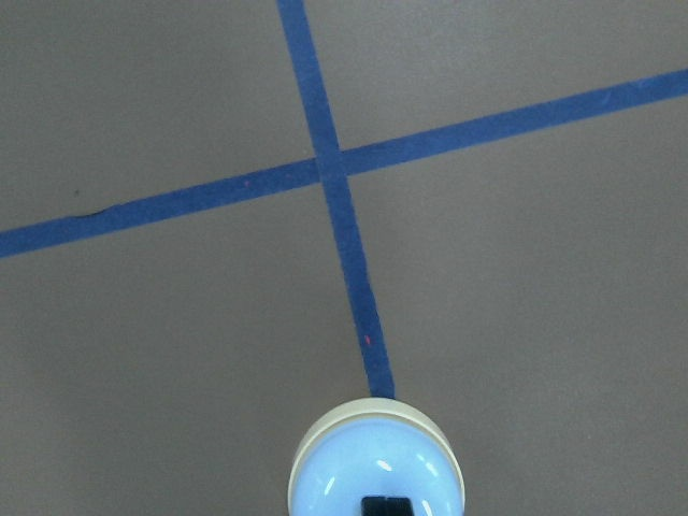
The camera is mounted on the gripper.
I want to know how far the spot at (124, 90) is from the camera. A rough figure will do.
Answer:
0.19 meters
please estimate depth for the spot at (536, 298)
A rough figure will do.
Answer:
0.19 meters
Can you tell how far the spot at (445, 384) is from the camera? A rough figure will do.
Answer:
0.19 meters
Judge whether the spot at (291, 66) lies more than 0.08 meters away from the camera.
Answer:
Yes
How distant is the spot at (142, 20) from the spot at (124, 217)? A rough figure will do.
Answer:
0.08 meters
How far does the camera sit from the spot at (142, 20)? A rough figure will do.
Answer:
0.19 meters
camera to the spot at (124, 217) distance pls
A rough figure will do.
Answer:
0.19 meters
